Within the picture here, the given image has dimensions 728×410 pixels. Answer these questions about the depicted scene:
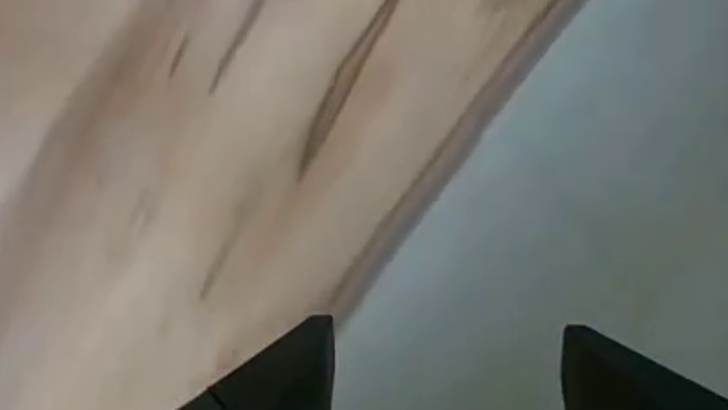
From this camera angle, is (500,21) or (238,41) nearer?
(238,41)

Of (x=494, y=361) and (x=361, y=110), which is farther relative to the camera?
(x=494, y=361)

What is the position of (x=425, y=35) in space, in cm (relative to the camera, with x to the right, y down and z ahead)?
(2.3, -6.3, 22.3)

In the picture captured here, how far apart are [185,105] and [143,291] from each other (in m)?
0.065

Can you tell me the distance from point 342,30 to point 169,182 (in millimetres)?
78

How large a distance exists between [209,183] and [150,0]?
5.9 cm

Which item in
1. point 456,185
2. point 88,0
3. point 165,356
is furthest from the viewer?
point 456,185

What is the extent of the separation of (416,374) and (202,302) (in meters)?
0.111

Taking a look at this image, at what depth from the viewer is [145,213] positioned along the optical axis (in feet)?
0.643

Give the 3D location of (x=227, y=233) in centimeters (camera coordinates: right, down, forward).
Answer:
(-4.8, 1.0, 21.2)

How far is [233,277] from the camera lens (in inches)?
8.61

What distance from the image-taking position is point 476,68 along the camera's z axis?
0.239 metres

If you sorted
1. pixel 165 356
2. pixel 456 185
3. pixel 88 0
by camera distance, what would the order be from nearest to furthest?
1. pixel 88 0
2. pixel 165 356
3. pixel 456 185

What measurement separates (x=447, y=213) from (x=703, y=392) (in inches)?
7.34

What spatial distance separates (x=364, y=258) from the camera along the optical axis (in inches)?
9.63

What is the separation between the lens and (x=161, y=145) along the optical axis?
192 mm

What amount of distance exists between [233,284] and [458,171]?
0.104 m

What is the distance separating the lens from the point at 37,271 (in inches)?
7.33

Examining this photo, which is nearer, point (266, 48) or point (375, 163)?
point (266, 48)

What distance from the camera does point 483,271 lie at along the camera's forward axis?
0.277 metres

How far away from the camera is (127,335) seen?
20.7cm

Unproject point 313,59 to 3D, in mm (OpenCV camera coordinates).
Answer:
(-17, -49, 206)

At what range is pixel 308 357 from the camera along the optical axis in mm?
85
